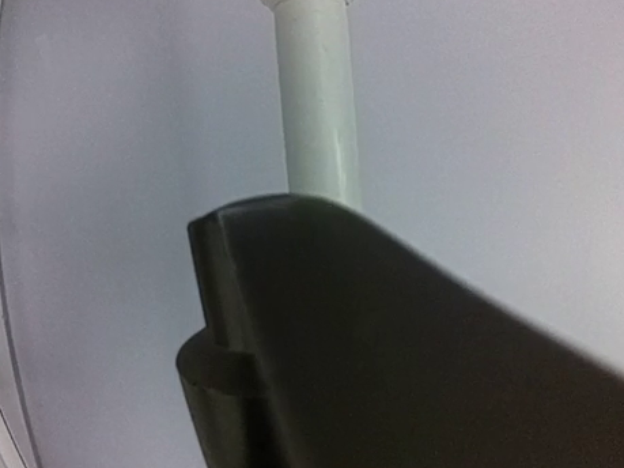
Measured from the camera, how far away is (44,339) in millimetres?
501

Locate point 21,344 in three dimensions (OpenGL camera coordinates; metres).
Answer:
(-0.368, -0.139, -0.501)

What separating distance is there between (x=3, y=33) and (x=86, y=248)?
30.9 centimetres

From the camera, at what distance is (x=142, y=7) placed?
48.1 centimetres

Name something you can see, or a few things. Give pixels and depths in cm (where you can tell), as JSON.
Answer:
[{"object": "white pipe", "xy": [316, 116], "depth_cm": 14.3}, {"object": "dark grey water faucet", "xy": [413, 403]}]

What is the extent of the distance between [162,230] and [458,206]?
1.070ft

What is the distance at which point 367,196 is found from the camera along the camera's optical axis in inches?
19.50

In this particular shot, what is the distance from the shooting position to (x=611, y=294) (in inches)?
19.85

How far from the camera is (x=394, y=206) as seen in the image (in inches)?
19.50

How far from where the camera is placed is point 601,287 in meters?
0.50

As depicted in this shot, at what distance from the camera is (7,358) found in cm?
46.7

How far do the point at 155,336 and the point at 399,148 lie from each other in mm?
341

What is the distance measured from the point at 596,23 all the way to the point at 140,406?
0.74 m

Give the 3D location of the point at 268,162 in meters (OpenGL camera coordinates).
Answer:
(-0.046, 0.076, -0.491)

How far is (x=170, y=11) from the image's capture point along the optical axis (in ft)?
1.58
